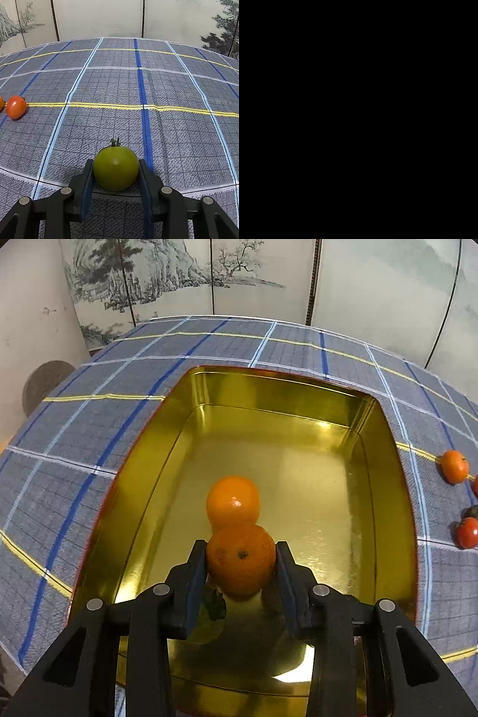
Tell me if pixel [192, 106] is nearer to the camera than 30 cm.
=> Yes.
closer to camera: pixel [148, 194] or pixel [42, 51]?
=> Of pixel [148, 194] and pixel [42, 51], the camera is closer to pixel [148, 194].
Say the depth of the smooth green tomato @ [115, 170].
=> Measured from the camera, the smooth green tomato @ [115, 170] is 9.3 cm away.
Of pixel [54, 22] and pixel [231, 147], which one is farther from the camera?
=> Of pixel [231, 147] and pixel [54, 22], the more remote from the camera is pixel [54, 22].
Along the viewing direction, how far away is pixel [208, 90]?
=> The camera sees pixel [208, 90] at a depth of 21.1 cm.
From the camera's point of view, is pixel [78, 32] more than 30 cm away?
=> Yes.
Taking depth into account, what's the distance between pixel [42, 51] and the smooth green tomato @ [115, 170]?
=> Measured point to point, pixel [42, 51] and the smooth green tomato @ [115, 170] are 43.1 cm apart.
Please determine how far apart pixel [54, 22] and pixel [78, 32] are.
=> The distance separating pixel [54, 22] and pixel [78, 32] is roughly 16.5 cm.
